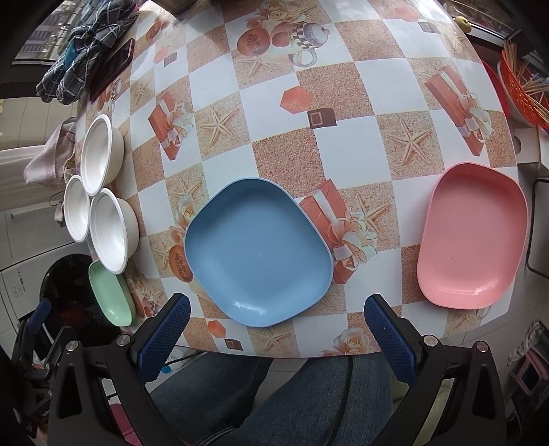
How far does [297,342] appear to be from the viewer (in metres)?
0.236

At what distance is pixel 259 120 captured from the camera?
0.194 m

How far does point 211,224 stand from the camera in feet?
0.734

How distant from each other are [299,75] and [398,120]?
0.356ft

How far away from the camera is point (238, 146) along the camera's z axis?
20.6 centimetres

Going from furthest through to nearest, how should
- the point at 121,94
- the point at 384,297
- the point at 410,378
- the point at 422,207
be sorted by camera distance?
the point at 121,94 > the point at 384,297 > the point at 422,207 > the point at 410,378

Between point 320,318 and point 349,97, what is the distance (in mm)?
235

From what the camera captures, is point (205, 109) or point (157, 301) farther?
point (157, 301)

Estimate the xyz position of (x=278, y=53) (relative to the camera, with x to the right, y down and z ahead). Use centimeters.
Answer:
(0.4, -19.7, 16.9)

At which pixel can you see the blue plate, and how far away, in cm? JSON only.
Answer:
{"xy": [257, 254], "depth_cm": 22.3}

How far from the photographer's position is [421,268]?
0.581 feet

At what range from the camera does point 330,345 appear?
224 mm

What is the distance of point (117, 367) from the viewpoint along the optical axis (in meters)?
0.045

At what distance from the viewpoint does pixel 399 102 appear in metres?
0.150

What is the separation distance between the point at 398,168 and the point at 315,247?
112mm

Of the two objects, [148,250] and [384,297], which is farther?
[148,250]

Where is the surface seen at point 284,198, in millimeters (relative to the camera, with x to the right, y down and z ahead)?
(9, -32, 190)

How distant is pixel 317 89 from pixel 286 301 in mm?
223

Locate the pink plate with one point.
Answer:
(473,236)
